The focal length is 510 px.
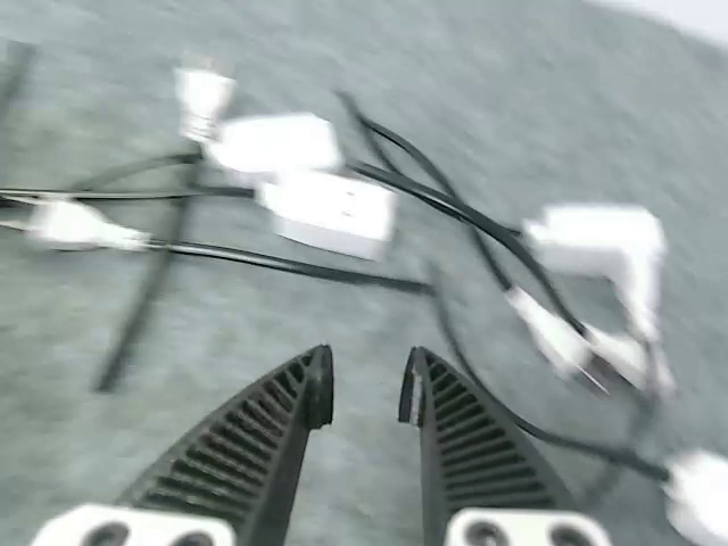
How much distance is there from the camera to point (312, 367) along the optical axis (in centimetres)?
11.5

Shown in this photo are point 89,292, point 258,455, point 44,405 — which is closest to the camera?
point 258,455

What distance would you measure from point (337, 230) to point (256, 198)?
0.047 m

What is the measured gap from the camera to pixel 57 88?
0.256 m

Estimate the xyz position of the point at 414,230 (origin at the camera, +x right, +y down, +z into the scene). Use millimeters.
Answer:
(19, -21, 250)

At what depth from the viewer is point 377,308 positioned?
0.745ft

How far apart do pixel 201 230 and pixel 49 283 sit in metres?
0.063

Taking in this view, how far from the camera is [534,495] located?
0.268 feet

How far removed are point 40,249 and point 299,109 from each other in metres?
0.140

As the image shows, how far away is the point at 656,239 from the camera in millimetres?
235

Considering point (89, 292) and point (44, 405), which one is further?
point (89, 292)

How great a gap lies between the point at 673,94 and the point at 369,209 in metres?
0.241

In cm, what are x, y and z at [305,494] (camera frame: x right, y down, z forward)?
(-2.6, 8.1, 18.8)

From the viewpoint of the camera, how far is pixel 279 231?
0.235 metres

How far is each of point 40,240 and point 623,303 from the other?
260 millimetres

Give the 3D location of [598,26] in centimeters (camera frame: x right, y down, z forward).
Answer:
(15.7, -17.3, 36.1)

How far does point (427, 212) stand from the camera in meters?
0.257

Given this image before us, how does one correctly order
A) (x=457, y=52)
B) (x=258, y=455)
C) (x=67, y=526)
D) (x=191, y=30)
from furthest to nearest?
(x=457, y=52), (x=191, y=30), (x=258, y=455), (x=67, y=526)

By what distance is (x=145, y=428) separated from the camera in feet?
0.622

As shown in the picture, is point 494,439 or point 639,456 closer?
point 494,439

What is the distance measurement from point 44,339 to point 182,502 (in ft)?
0.510

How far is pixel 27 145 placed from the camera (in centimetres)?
23.7

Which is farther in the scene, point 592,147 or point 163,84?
point 592,147
